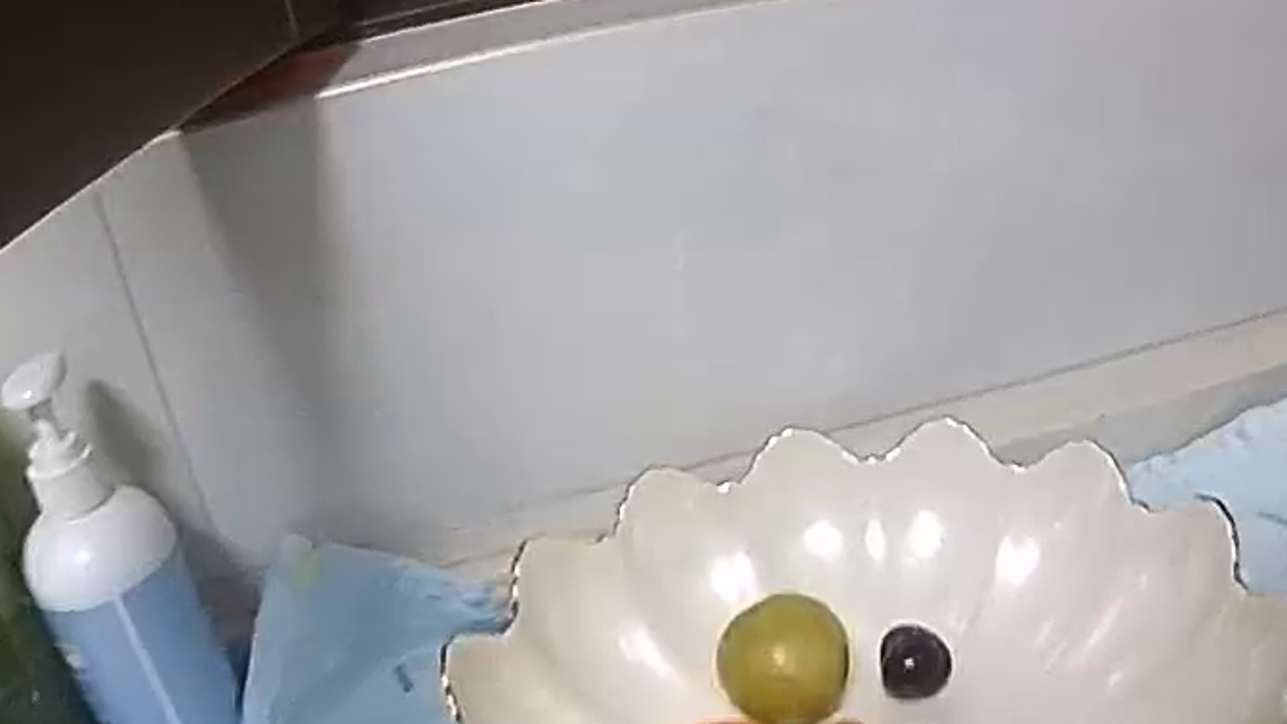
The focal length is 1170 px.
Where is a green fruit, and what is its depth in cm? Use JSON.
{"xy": [778, 652], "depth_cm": 39.4}
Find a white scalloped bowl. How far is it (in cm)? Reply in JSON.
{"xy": [1097, 618], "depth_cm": 39.8}
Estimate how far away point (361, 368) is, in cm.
44.7
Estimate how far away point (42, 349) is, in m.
0.42
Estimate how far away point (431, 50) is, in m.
0.42
